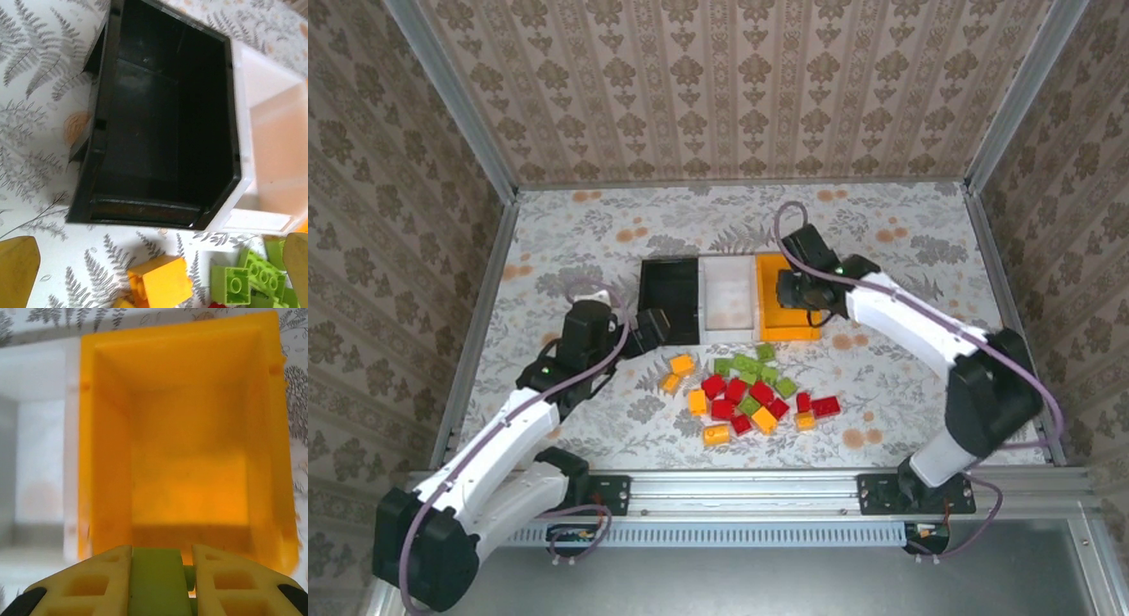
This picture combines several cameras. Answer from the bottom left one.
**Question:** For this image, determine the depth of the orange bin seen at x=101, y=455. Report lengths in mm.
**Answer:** 165

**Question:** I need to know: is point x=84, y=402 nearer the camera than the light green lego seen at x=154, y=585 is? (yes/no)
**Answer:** no

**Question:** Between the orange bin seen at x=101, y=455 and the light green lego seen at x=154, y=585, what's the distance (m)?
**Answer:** 0.112

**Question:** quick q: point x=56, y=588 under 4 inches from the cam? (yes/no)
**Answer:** yes

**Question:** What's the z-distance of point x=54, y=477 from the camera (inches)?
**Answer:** 9.5

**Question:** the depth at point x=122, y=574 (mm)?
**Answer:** 69

